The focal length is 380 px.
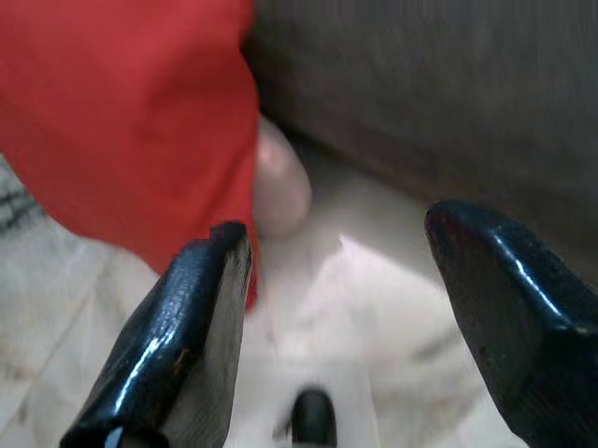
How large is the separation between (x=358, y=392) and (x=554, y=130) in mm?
498

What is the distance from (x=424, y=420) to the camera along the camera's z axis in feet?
2.012

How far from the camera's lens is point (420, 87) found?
32.8 centimetres

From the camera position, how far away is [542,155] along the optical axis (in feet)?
1.060

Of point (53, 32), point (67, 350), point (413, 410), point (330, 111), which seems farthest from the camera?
point (67, 350)

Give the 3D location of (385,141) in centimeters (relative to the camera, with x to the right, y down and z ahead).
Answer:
(9.4, -8.3, 41.0)

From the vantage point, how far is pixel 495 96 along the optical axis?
306 millimetres

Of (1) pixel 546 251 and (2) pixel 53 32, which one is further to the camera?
(2) pixel 53 32

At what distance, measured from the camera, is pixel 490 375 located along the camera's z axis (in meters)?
0.075

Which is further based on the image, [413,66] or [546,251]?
[413,66]

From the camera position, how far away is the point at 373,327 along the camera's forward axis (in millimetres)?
656

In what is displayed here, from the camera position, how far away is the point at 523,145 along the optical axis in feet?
1.065

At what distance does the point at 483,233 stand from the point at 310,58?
321 millimetres

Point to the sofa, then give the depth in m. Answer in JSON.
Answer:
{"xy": [448, 84], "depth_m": 0.315}

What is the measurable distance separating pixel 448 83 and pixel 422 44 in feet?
0.126

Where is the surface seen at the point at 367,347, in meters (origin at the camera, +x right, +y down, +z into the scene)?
(0.119, 0.222, 0.647)

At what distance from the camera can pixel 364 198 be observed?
73.9cm

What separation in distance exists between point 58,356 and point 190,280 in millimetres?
822
